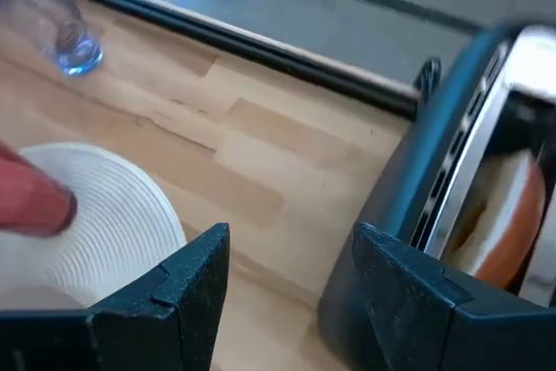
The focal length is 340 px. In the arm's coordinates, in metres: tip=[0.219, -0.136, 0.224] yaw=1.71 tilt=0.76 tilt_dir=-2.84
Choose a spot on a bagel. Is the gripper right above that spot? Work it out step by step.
Bagel: at (501, 223)
Going straight down, the gripper lands at: (312, 293)
Gap right in the image ≈ 0.090 m
Gap up in the image ≈ 0.017 m
Image right, in the arm's axes = (cos(yaw), sin(yaw)) = (cos(1.71), sin(1.71)) = (-0.139, 0.990)
Image up, in the arm's axes = (-sin(yaw), cos(yaw)) = (-0.990, -0.139)
Move = gap right × image right + gap up × image up = 0.090 × (-0.139, 0.990) + 0.017 × (-0.990, -0.139) = (-0.029, 0.087) m
Target = tip + move = (0.219, -0.136) + (-0.029, 0.087) = (0.190, -0.049) m
Distance to move = √((-0.029)² + 0.087²) = 0.092 m
Lined up (within 0.02 m)? 0.092 ≥ 0.02, so no
